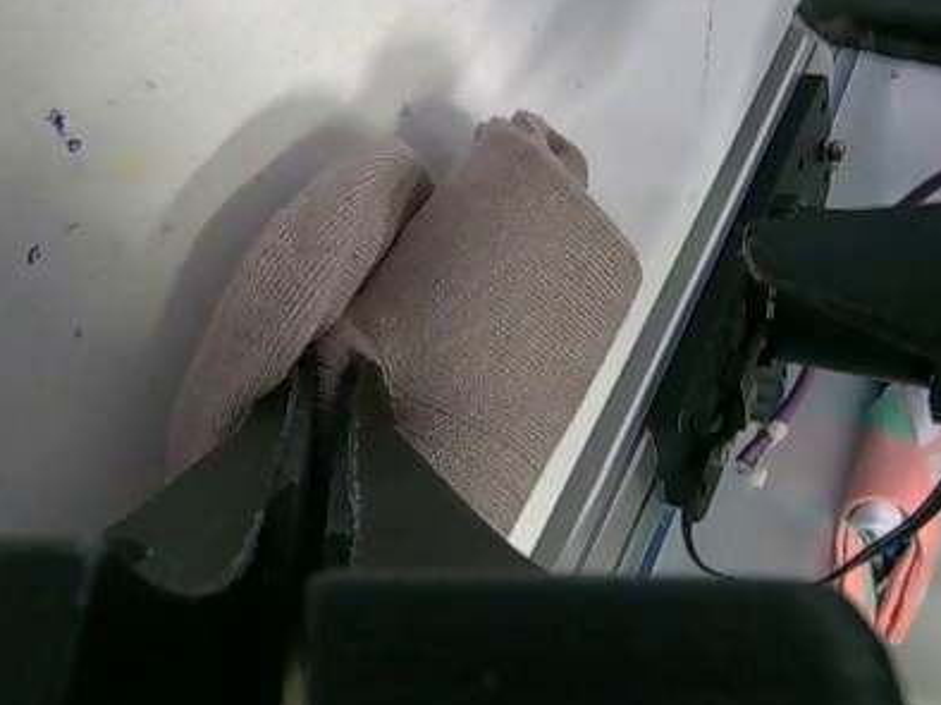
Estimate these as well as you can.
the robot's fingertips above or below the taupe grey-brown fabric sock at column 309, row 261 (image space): Below.
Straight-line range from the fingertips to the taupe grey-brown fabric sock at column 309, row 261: 0.02 metres.
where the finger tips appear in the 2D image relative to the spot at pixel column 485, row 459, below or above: Above.
